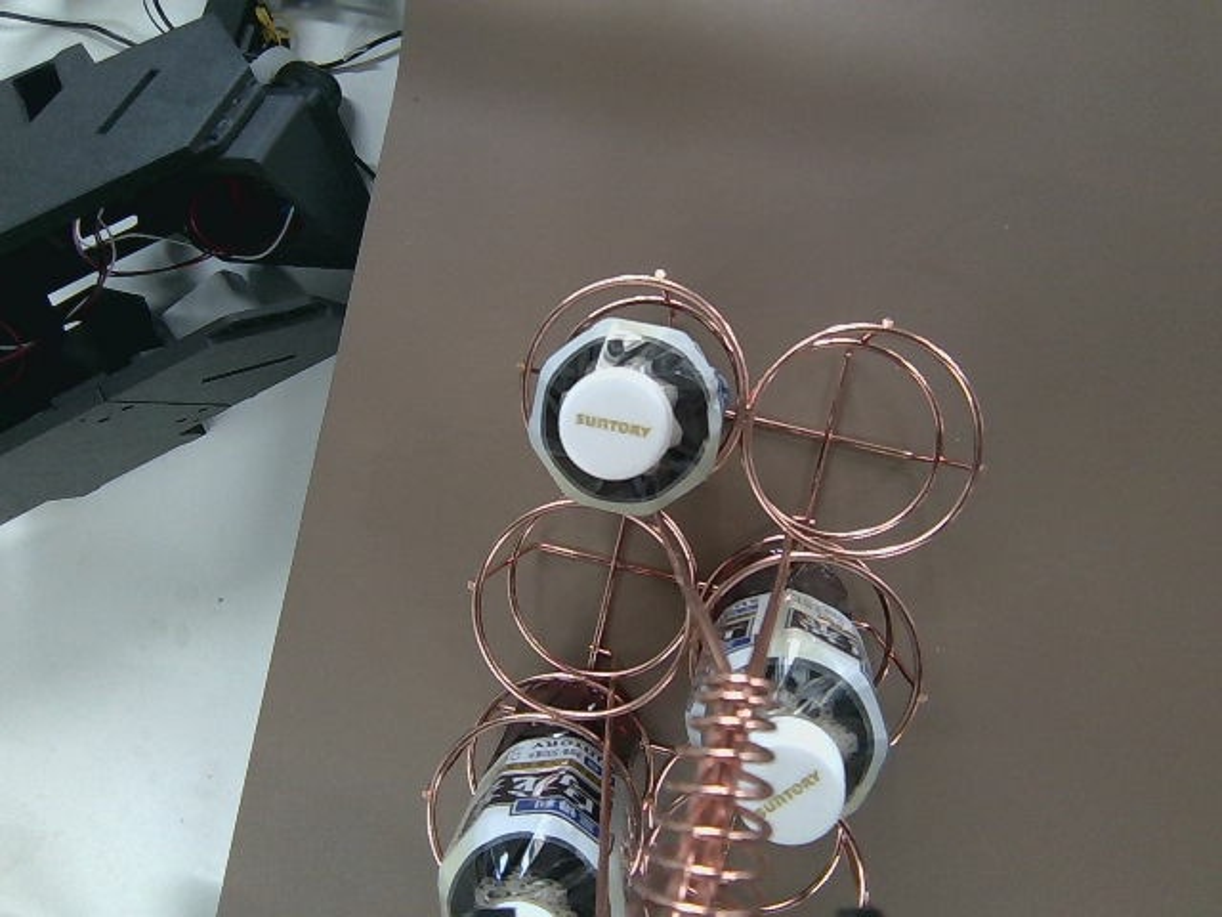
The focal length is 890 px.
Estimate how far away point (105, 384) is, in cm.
43.9
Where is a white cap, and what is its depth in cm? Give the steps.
Location: (617, 415)
Endpoints: (561, 442), (671, 403)
Apparent span = √((671 - 561)² + (442 - 403)²) = 117 px
Physical span ≈ 3.4 cm
Depth = focal length · physical span / apparent span = 890 · 3.4 / 117 = 25.9 cm
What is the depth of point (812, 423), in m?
0.447
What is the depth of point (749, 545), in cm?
44.3
